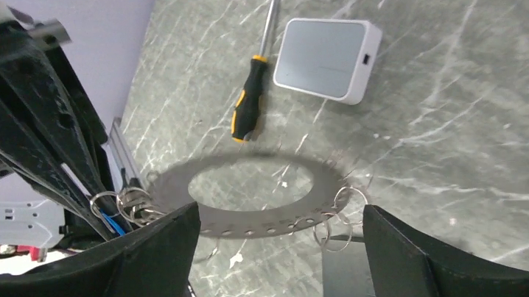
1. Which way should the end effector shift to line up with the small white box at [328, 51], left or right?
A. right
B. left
A. right
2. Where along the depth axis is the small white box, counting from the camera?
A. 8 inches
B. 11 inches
B. 11 inches
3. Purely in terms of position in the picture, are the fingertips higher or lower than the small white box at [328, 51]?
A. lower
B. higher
A. lower
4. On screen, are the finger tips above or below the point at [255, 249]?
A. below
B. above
B. above
